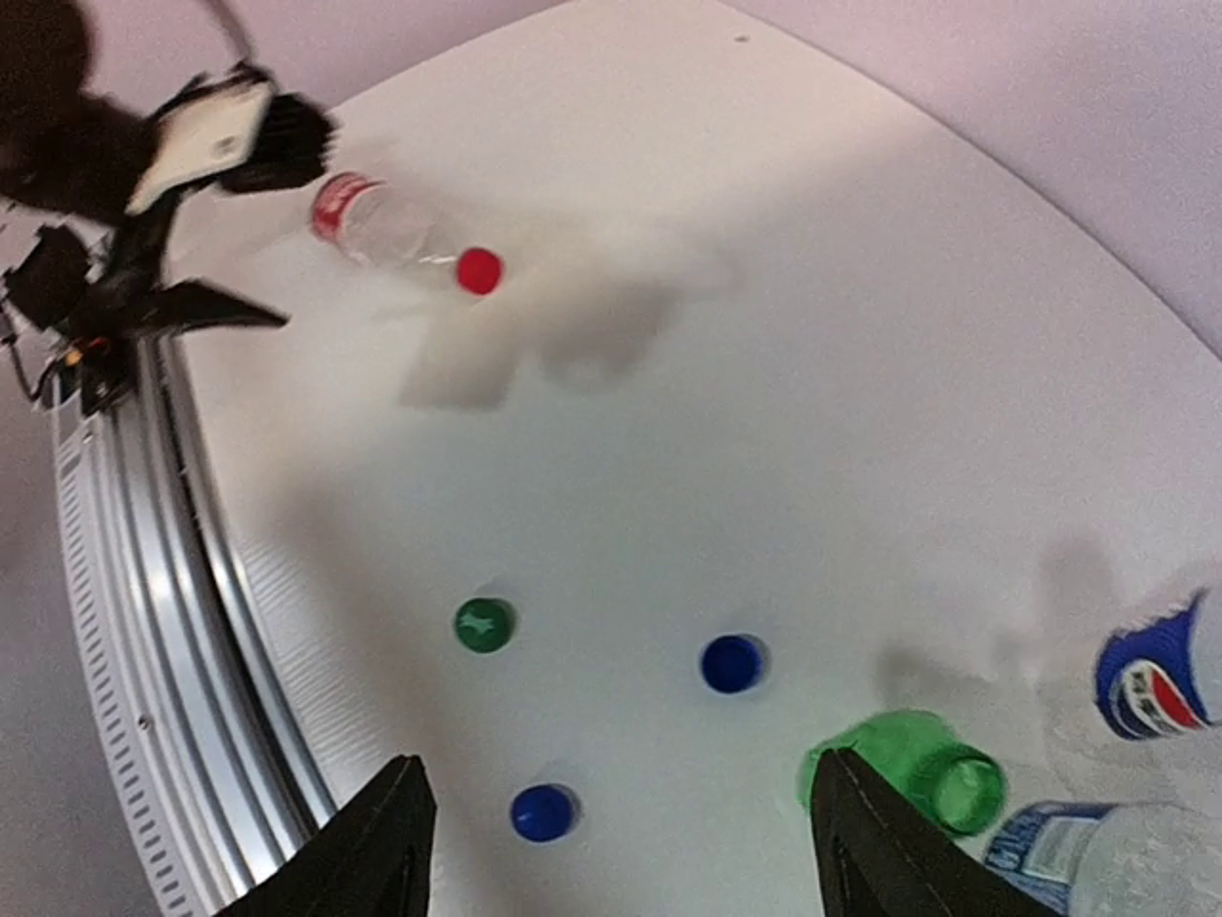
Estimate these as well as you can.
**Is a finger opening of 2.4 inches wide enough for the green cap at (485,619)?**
yes

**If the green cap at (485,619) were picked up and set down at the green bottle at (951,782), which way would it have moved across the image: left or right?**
right

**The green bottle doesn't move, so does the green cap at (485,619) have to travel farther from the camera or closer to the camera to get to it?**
closer

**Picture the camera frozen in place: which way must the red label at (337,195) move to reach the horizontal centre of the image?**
right

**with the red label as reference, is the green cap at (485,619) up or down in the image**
down

